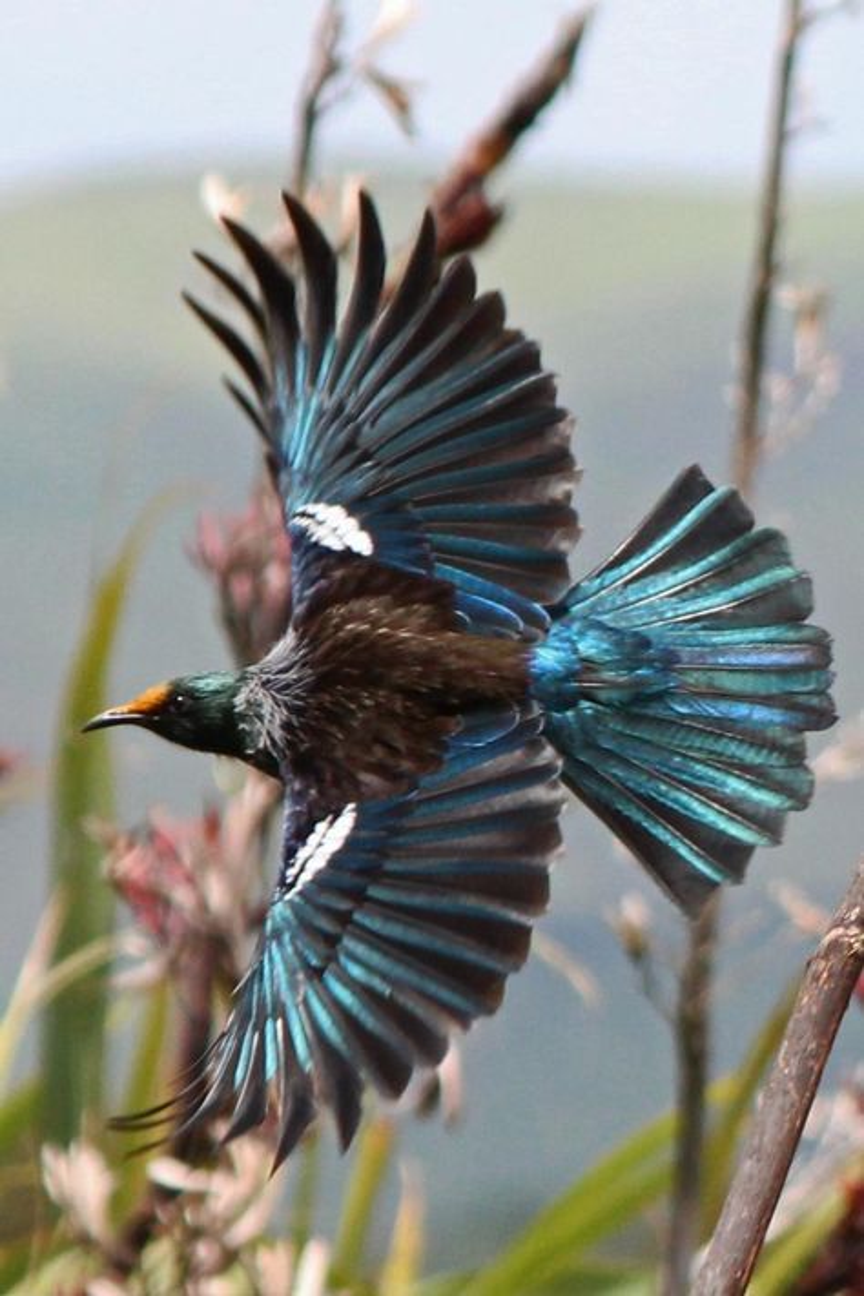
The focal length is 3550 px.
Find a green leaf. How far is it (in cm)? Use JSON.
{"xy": [81, 857], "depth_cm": 226.9}
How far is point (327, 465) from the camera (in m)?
1.725
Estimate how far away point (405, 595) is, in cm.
164.2
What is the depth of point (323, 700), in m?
1.586
